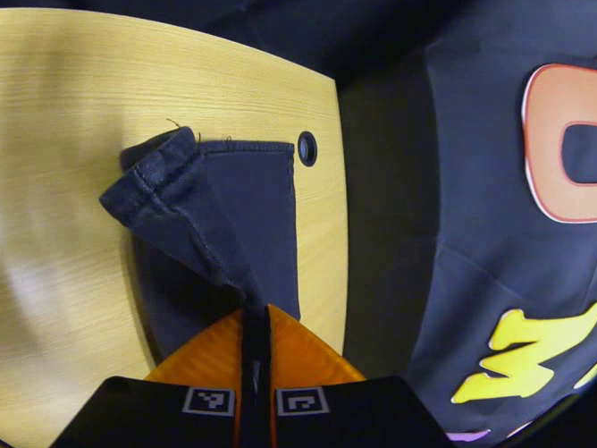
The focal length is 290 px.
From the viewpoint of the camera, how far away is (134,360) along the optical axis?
7.02 inches

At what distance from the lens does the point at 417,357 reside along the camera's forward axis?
1.653 feet

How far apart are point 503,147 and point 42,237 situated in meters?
0.522

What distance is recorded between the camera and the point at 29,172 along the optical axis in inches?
4.18

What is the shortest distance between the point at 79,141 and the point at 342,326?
603mm

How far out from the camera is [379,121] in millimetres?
431

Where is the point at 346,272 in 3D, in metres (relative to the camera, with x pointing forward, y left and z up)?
(0.553, -0.096, -0.109)

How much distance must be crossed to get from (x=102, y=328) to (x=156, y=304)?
0.048 m

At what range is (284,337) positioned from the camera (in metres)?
0.114

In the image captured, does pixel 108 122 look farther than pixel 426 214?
No

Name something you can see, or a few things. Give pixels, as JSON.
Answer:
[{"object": "cuff", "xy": [157, 169]}]

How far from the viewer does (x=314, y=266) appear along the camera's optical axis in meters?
0.426

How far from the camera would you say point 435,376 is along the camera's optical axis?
0.490 m

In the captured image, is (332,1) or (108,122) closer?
(108,122)

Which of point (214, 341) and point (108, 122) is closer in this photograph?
point (214, 341)

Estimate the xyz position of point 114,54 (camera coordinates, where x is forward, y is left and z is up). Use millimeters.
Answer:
(136, 127, 134)

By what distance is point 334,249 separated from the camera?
488 mm

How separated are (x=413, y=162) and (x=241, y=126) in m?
0.284
